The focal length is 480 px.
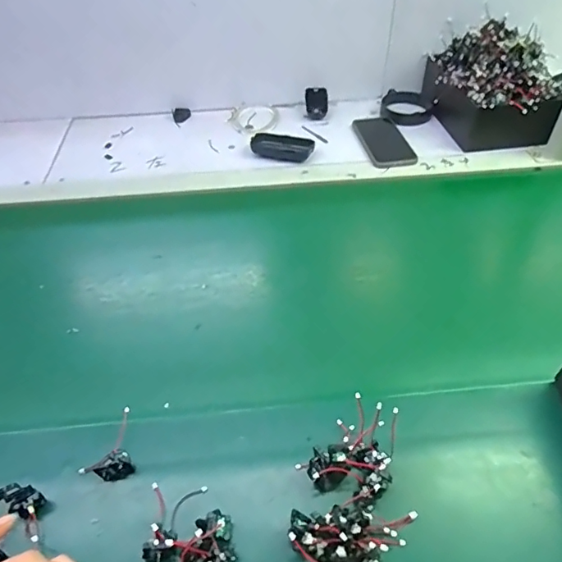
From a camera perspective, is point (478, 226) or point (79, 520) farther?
point (478, 226)

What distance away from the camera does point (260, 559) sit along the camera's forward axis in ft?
1.371

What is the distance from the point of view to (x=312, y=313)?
0.749m

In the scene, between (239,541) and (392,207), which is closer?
(239,541)

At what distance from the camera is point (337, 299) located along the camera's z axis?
0.747 metres

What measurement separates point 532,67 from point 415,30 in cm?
23.8

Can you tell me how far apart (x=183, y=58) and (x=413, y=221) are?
39.04 inches

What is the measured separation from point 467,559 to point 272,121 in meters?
0.775

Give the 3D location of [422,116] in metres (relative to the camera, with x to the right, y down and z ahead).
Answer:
(0.266, -0.309, 0.901)

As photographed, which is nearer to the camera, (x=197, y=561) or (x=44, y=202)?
(x=197, y=561)

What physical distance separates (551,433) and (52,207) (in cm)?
76.6

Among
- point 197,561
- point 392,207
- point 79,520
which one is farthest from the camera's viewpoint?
point 392,207

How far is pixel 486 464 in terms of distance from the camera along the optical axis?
0.464 meters

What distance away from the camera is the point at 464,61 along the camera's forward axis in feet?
2.795

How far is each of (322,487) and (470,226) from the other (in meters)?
0.508

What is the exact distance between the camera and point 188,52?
1385mm

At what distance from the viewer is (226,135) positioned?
904mm

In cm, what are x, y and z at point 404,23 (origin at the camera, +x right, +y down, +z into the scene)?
(23.7, -49.3, 91.5)

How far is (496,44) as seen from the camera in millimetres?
829

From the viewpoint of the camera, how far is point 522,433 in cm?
48.0

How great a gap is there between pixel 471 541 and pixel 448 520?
0.024 meters

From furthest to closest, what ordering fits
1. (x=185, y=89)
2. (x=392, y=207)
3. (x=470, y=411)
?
1. (x=185, y=89)
2. (x=392, y=207)
3. (x=470, y=411)

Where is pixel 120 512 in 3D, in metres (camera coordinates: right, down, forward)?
(-0.149, 0.214, 0.444)
